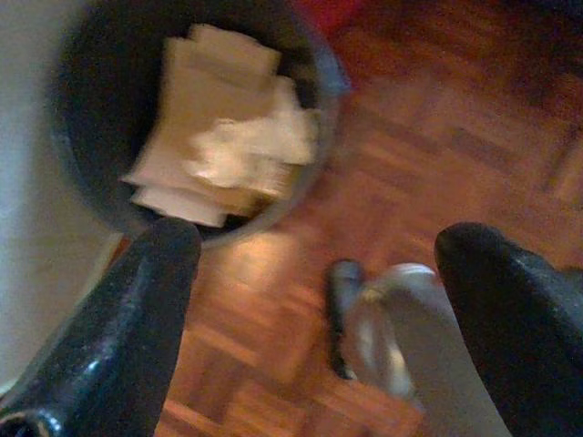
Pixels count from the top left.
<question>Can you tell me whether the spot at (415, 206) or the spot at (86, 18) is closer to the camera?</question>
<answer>the spot at (86, 18)</answer>
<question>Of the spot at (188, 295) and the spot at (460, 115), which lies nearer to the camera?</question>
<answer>the spot at (188, 295)</answer>
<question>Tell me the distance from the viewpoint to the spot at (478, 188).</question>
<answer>~616 mm</answer>
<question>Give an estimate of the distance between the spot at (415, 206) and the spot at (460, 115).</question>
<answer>~172 mm</answer>
